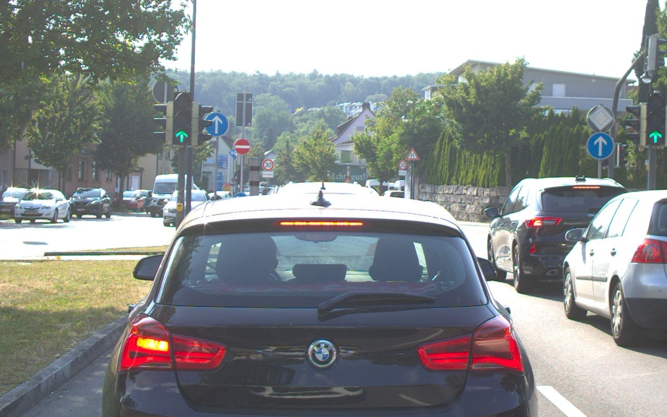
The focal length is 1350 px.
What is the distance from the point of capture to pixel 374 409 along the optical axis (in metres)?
4.86

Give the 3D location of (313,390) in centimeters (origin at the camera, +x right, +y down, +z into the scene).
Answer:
(-7, 65, 489)

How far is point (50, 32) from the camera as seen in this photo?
51.7 feet

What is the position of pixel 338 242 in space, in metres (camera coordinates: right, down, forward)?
(0.02, 0.13, 5.28)

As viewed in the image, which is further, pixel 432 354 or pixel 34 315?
pixel 34 315

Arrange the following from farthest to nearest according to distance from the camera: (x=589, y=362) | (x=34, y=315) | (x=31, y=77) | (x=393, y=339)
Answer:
1. (x=31, y=77)
2. (x=34, y=315)
3. (x=589, y=362)
4. (x=393, y=339)

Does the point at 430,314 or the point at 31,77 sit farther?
the point at 31,77

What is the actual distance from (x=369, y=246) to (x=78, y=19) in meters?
11.3

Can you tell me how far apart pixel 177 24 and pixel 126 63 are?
85 centimetres

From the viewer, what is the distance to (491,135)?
6129 cm

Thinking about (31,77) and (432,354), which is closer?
(432,354)

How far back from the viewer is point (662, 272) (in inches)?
476

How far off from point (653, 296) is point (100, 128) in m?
67.5

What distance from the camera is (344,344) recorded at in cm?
485

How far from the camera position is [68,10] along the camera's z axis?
15951 mm

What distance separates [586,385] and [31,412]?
427 cm

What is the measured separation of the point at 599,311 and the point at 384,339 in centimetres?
993

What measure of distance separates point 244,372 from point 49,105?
60.7m

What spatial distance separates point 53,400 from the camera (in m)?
9.23

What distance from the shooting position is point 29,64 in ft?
51.5

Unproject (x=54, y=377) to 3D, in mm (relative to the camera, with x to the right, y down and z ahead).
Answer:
(-1988, 1197, 9588)

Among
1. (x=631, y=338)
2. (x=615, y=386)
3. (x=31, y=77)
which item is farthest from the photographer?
(x=31, y=77)

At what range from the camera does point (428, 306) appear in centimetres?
525
